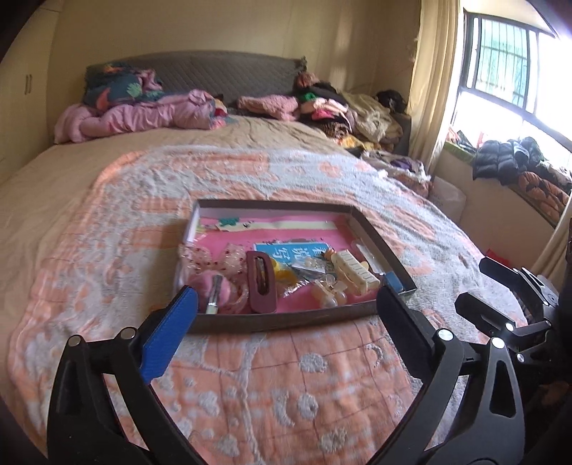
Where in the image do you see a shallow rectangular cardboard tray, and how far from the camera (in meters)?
(278, 319), 0.207 meters

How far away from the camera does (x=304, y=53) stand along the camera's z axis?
68.94 inches

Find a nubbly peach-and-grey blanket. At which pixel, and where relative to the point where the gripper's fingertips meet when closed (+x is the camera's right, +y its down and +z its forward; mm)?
[107, 232], offset (-309, -27, 161)

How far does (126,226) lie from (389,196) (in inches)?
26.27

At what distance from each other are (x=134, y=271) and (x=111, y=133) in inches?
46.07

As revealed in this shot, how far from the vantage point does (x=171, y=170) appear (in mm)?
526

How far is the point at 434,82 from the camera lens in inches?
46.66

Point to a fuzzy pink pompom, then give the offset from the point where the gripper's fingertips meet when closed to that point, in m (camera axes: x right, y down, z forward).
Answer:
[204, 281], offset (-0.081, 0.019, 0.076)

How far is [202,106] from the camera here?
3.303ft

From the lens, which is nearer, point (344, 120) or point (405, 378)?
point (405, 378)

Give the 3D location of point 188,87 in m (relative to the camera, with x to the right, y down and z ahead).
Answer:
(-0.835, -1.213, 1.492)

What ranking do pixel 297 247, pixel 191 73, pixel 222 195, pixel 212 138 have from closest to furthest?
pixel 297 247 < pixel 222 195 < pixel 212 138 < pixel 191 73

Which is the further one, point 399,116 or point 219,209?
point 399,116

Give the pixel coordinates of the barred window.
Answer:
(507, 75)

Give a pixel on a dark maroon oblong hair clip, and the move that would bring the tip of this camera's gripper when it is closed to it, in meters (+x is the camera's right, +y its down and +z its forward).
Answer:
(261,281), offset (-0.027, 0.026, 0.112)

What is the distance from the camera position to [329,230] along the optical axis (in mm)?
405

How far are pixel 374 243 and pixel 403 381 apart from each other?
9.24 inches

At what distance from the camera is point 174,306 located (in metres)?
0.08

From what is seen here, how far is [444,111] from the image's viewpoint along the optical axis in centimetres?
121.7

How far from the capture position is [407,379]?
183 mm

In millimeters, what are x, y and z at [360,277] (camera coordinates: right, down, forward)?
(94, 62, 259)

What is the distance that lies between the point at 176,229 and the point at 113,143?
2.941ft
